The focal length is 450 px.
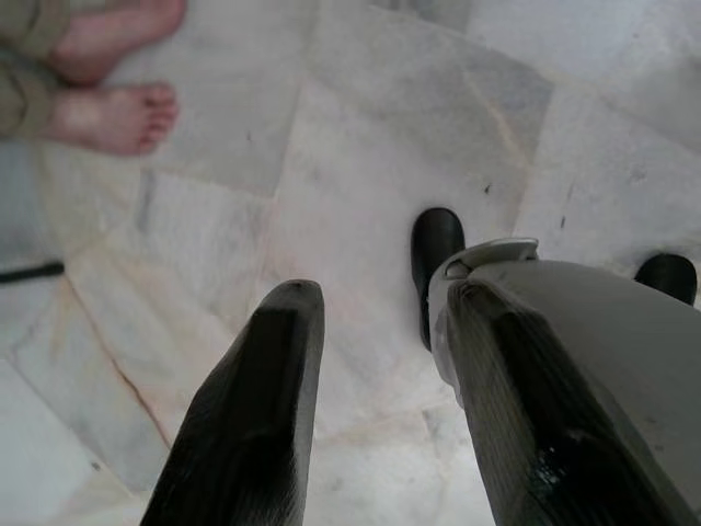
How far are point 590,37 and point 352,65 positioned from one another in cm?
30.6

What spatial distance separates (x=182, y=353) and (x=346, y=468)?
30.2 cm

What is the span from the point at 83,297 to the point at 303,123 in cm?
43.4

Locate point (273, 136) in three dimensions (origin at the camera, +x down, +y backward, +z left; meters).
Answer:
(-0.178, -0.624, 0.113)

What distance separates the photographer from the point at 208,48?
625mm

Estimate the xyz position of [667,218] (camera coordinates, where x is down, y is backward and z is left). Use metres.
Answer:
(-0.058, -0.573, -0.403)

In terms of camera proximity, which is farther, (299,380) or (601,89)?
(601,89)

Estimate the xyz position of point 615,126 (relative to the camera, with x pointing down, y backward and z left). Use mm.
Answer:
(-176, -571, -335)

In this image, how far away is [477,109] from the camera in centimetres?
58.7

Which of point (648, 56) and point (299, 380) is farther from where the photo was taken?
point (648, 56)

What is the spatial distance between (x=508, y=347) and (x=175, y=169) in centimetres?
65.9

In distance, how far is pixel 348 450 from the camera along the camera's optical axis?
0.663m

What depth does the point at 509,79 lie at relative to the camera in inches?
22.80

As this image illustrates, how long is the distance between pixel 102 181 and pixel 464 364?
71.4cm

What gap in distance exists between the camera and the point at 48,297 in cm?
70.2

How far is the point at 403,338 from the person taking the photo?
0.631 meters

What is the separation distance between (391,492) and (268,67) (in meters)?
0.635

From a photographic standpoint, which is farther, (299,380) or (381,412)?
(381,412)

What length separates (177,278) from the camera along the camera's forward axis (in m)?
0.663

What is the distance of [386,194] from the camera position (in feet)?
2.006

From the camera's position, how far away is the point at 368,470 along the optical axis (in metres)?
0.662
